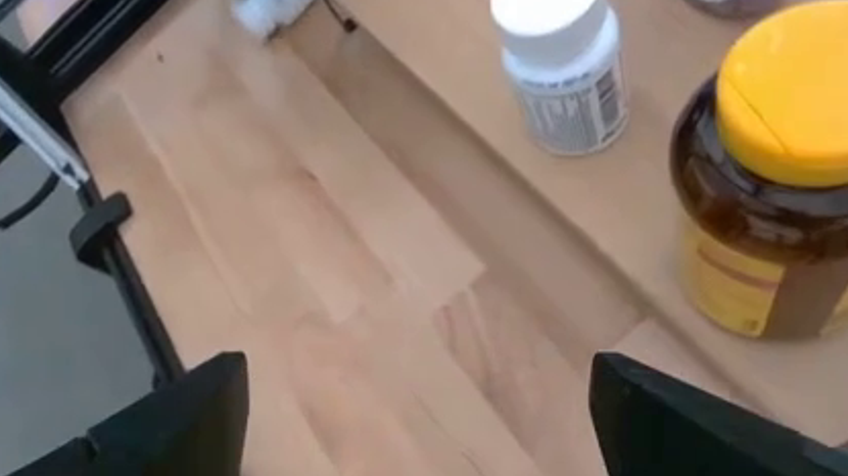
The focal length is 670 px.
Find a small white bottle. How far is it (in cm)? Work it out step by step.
Location: (554, 15)
Opposite edges: (503, 65), (617, 38)
Apparent size = √((617 - 503)² + (65 - 38)²) = 117 px
Real size ≈ 4.7 cm
Depth = focal length × real size / apparent size = 670 × 4.7 / 117 = 26.9 cm
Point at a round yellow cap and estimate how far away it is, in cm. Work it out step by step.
Location: (830, 72)
Opposite edges: (830, 1), (830, 184)
Apparent size = 184 - 1 = 183 px
Real size ≈ 4.8 cm
Depth = focal length × real size / apparent size = 670 × 4.8 / 183 = 17.6 cm
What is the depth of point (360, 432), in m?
0.377
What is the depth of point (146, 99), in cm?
56.7
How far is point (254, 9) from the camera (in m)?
0.509
